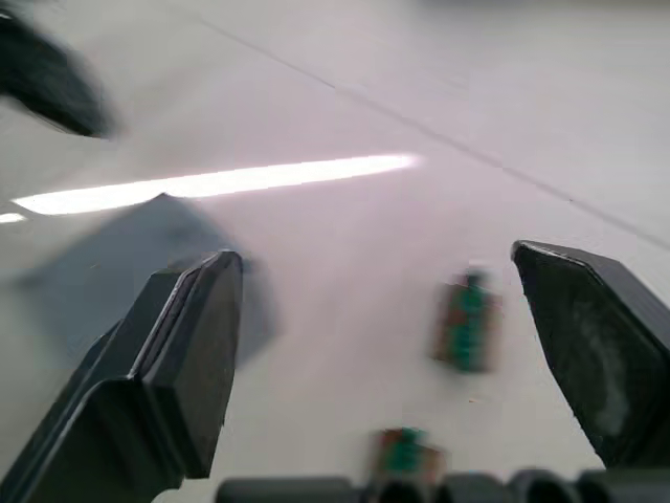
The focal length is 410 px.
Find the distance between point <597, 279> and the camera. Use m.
around 0.071m
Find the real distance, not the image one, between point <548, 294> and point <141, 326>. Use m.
around 0.078m
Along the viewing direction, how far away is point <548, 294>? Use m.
around 0.086m
